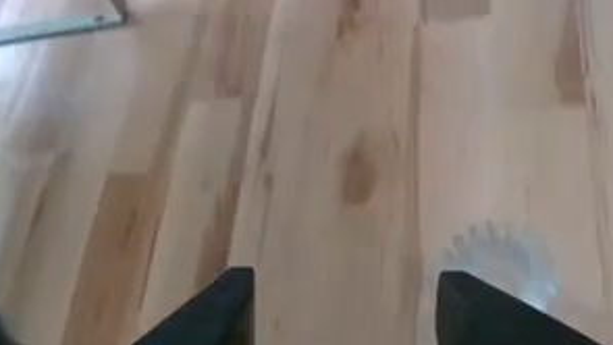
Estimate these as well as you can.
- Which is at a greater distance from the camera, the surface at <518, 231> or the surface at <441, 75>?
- the surface at <441, 75>
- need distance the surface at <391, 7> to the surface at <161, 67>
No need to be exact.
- 15 cm
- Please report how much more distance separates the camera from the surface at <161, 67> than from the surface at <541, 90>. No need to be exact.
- 8 cm
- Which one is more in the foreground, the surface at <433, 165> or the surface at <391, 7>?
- the surface at <433, 165>
